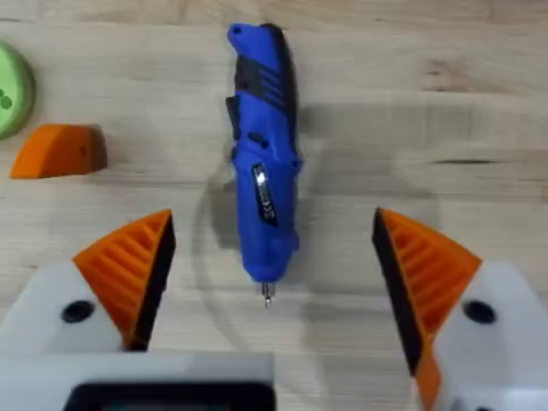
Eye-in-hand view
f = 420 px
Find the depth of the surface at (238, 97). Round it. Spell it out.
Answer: Thirty-two centimetres.
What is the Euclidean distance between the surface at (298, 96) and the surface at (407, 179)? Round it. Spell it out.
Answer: Twelve centimetres.
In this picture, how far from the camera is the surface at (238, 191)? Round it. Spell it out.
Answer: Thirty-three centimetres.
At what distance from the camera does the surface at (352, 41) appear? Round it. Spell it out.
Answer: Thirty-five centimetres.
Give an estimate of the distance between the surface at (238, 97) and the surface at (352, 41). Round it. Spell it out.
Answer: Eleven centimetres.
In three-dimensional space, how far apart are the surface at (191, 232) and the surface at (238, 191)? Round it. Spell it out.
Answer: Seven centimetres.
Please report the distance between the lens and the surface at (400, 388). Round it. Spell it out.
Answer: Thirty-eight centimetres.
